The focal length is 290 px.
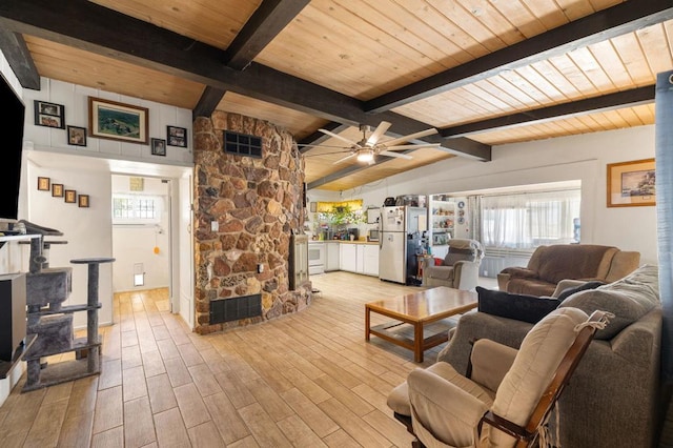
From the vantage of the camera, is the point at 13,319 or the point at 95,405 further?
the point at 95,405

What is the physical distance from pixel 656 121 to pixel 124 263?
7.04 metres

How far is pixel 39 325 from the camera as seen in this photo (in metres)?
2.39

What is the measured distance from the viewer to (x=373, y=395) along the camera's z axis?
2242 millimetres

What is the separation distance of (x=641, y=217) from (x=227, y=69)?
536 centimetres

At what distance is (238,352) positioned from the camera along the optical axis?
302cm

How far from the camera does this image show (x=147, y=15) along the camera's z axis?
6.33 feet

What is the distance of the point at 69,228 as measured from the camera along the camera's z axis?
364cm

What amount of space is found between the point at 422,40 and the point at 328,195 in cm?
646

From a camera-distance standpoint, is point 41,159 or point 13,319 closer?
point 13,319

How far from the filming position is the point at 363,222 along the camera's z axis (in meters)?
8.18

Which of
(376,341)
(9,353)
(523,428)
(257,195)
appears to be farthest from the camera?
(257,195)

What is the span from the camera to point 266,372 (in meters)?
2.61

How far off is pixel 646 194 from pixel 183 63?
5.58 meters

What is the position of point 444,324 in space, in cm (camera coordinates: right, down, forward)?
(139, 129, 374)

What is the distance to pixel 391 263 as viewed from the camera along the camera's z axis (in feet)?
21.3

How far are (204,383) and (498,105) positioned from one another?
4235 mm

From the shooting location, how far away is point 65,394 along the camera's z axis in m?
2.26

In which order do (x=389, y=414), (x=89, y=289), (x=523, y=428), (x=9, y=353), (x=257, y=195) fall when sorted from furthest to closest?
(x=257, y=195) > (x=89, y=289) > (x=389, y=414) > (x=9, y=353) > (x=523, y=428)

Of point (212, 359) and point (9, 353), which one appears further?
point (212, 359)

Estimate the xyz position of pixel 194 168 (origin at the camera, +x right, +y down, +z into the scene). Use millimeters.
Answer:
(-1733, -672, 3539)

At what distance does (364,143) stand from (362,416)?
8.67 feet

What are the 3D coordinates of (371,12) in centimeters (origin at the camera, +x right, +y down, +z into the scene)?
(23, -137, 189)
